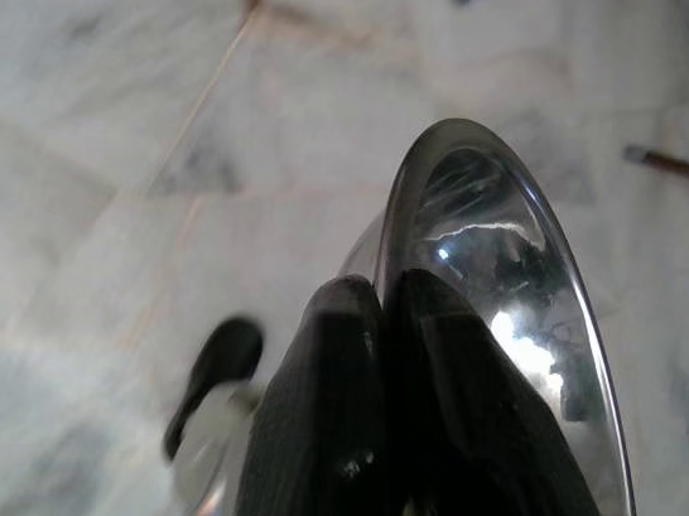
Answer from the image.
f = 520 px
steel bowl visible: 1
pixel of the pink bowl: not in the image
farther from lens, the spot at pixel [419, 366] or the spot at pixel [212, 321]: the spot at pixel [212, 321]
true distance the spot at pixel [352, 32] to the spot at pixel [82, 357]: 56 cm
